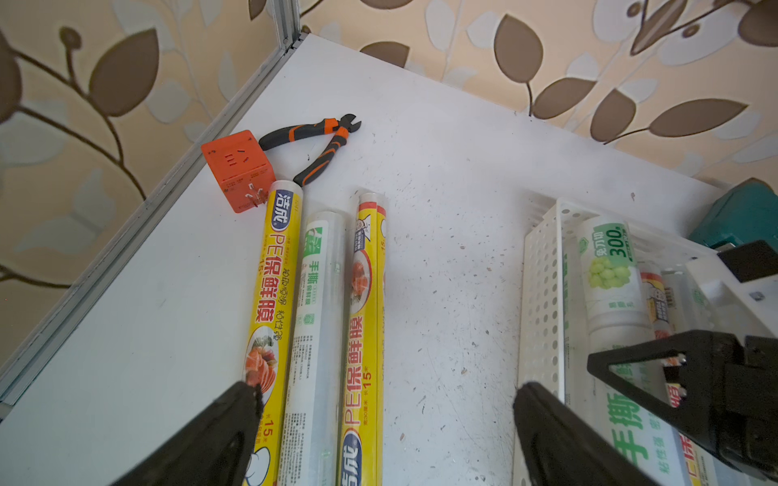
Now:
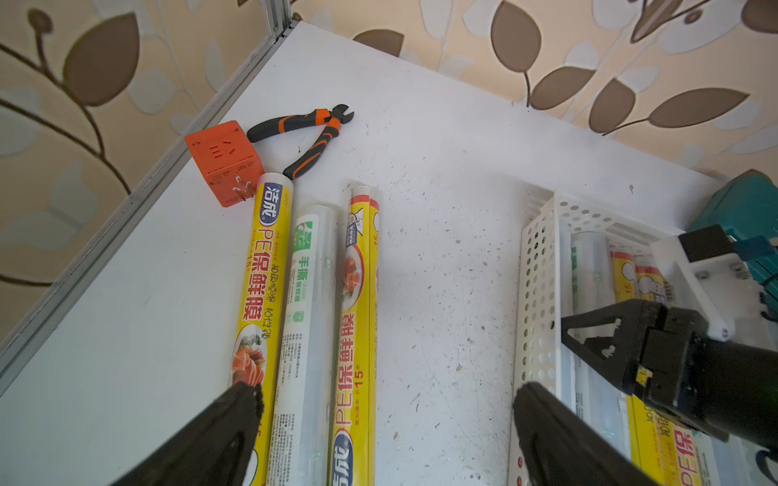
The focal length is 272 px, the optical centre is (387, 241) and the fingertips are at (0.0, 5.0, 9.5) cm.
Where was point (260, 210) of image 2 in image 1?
[272, 216]
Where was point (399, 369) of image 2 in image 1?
[406, 372]
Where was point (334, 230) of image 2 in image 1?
[343, 236]
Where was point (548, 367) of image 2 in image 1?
[550, 371]
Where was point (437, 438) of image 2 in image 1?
[442, 439]
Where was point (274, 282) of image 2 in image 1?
[285, 285]
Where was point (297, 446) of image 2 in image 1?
[308, 444]
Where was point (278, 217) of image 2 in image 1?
[289, 223]
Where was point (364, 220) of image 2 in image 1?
[371, 226]
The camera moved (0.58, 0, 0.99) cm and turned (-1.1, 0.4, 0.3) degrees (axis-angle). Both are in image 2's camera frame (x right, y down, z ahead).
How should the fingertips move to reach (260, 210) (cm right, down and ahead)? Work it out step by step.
Same point in image 1: (272, 216)
Lens distortion: small
With the camera's turn undone = (272, 216) rotated by (1.1, -0.4, -0.3) degrees = (269, 211)
Disparity in x = 269 - 260 = 9 px, too small to triangulate
Estimated depth: about 30.1 cm
Right of the camera: about -14.1 cm
Down from the camera: about -3.2 cm
Offset = (right, down, depth) - fingertips = (-14.1, -3.2, 30.1) - (0.0, 5.0, 9.5) = (-14.1, -8.2, 20.6) cm
If I closed now, would that point be between the fingertips? no
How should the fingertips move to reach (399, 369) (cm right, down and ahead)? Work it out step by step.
Same point in image 1: (406, 372)
Lens distortion: small
With the camera's turn undone = (406, 372) rotated by (1.1, -0.4, -0.3) degrees = (405, 365)
Disparity in x = 405 - 399 = 6 px, too small to triangulate
Estimated depth: about 29.6 cm
Right of the camera: about 1.3 cm
Down from the camera: about 13.1 cm
Offset = (right, down, depth) - fingertips = (1.3, 13.1, 29.6) - (0.0, 5.0, 9.5) = (1.3, 8.1, 20.1) cm
If I closed now, would that point be between the fingertips? no
